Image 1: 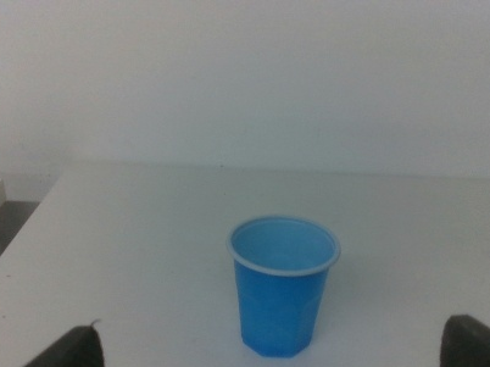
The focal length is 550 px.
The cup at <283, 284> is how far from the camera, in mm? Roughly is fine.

326

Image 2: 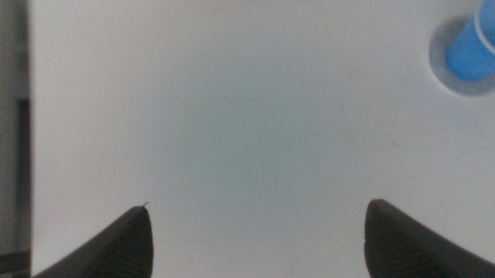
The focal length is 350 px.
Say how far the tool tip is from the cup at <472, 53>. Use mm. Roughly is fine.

334

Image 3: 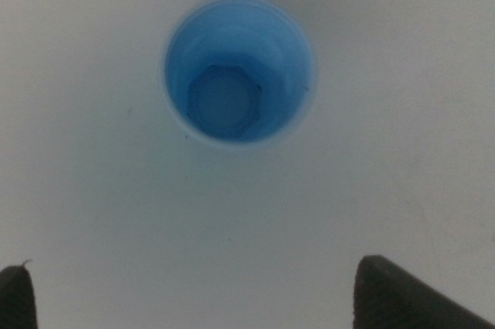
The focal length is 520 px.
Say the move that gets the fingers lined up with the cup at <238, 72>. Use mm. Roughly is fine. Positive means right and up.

32, 7

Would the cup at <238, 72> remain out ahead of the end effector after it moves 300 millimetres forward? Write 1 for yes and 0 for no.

0

